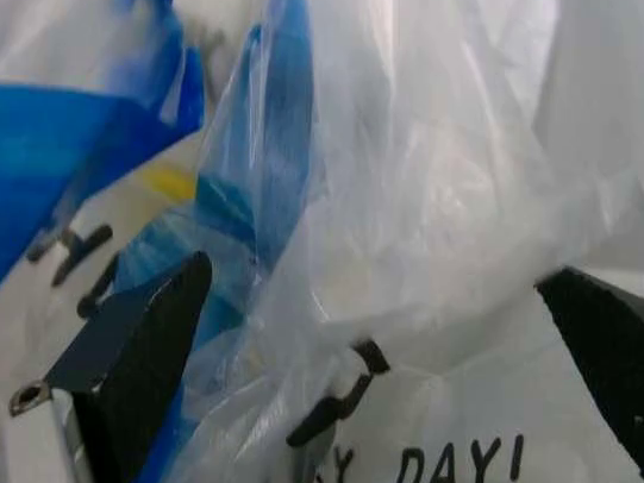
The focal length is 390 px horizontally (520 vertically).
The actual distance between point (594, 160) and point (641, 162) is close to 0.018 m.
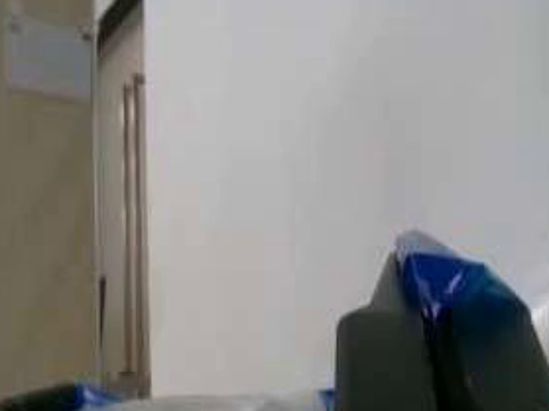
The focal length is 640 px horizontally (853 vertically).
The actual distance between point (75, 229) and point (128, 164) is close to 1.557 m.
